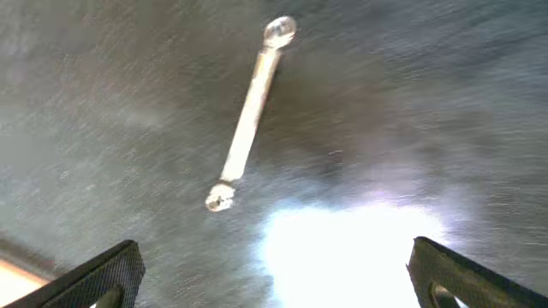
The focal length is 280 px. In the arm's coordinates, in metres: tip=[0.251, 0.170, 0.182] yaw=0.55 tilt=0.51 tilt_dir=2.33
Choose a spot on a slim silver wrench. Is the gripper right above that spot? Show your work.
Slim silver wrench: pixel (246, 119)
Where the gripper would land: (301, 198)
Error right in the picture ~ -0.055 m
Error up in the picture ~ 0.077 m
Picture right, in the arm's axes = (cos(yaw), sin(yaw)) = (cos(0.55), sin(0.55)) = (0.853, 0.523)
Picture up, in the arm's axes = (-sin(yaw), cos(yaw)) = (-0.523, 0.853)
Move = error right * picture right + error up * picture up = -0.055 * (0.853, 0.523) + 0.077 * (-0.523, 0.853) = (-0.087, 0.037) m
Goal = tip + move = (0.251, 0.170) + (-0.087, 0.037) = (0.164, 0.207) m
Distance to move = sqrt((-0.087)**2 + 0.037**2) = 0.095 m
Lined up (within 0.02 m)? 0.095 >= 0.02, so no
